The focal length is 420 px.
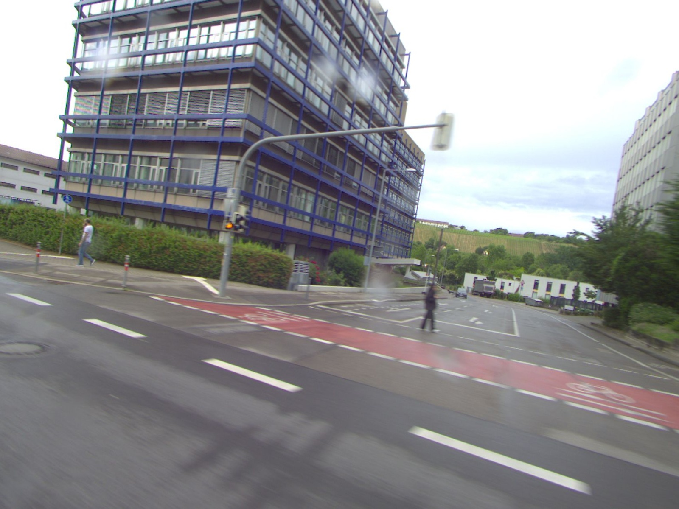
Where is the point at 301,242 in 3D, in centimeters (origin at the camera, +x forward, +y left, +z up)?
(3048, 285, 82)

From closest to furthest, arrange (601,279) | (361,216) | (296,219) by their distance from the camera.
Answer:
(296,219) → (601,279) → (361,216)

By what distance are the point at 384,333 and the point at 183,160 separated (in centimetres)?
1867

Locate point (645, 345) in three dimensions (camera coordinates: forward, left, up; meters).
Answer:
(21.75, -15.20, -4.38)

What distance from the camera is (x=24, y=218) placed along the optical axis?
21884mm

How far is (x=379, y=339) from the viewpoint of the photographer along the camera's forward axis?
10.5 meters

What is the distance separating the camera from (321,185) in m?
31.5

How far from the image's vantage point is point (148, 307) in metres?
9.71

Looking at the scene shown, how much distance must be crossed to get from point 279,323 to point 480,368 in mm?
4899

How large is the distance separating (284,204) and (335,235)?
9.72 m

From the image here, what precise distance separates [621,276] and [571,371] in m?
21.2

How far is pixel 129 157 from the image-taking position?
25.4 meters

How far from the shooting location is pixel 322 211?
3723cm

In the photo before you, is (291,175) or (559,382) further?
(291,175)

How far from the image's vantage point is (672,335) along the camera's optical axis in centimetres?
2030

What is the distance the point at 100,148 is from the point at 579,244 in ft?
118

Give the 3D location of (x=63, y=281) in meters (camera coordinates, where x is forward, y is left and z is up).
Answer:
(11.48, 7.87, -0.74)

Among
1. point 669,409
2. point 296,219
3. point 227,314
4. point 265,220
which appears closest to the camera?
point 669,409

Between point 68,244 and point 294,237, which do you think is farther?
point 294,237

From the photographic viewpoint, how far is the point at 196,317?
9245mm

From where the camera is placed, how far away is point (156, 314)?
892 cm

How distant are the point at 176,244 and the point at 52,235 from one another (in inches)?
312

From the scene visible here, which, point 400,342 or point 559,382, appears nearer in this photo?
point 559,382
